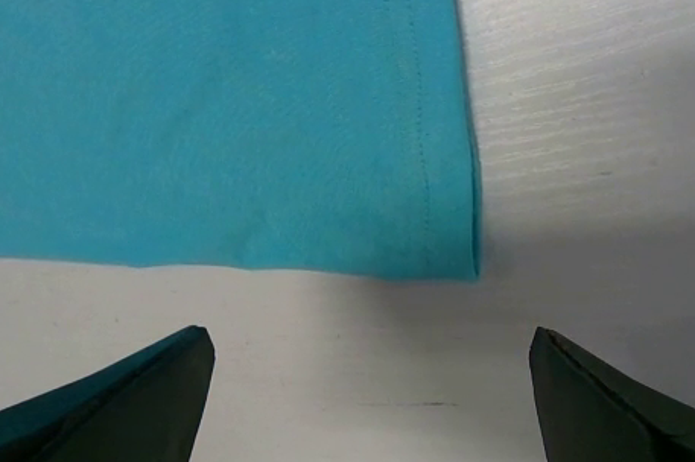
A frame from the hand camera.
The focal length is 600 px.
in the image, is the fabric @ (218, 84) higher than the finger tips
Yes
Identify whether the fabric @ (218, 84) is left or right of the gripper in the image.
Left
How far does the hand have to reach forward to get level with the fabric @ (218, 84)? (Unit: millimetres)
82 mm
